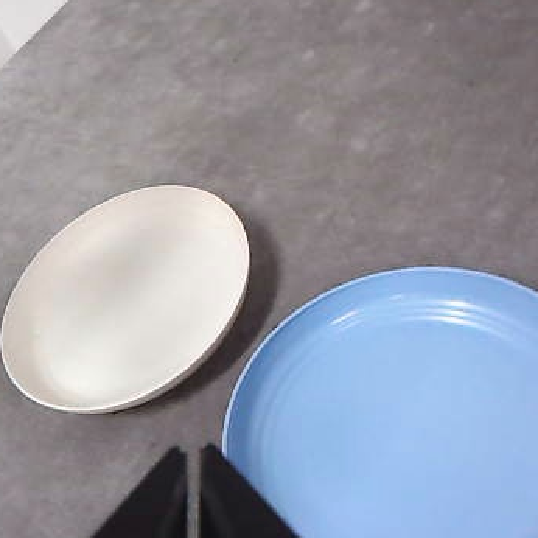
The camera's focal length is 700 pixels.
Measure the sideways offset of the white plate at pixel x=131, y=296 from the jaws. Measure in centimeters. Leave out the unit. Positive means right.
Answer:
-4.4
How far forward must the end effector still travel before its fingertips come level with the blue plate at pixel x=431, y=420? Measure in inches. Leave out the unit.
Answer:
8.7
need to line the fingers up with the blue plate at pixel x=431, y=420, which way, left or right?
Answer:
right
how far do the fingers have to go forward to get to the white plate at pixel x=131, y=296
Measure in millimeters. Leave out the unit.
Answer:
389
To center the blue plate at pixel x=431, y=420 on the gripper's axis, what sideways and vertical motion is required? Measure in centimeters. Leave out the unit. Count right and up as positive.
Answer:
[12.8, -12.2]
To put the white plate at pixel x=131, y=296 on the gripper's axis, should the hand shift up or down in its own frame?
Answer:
down
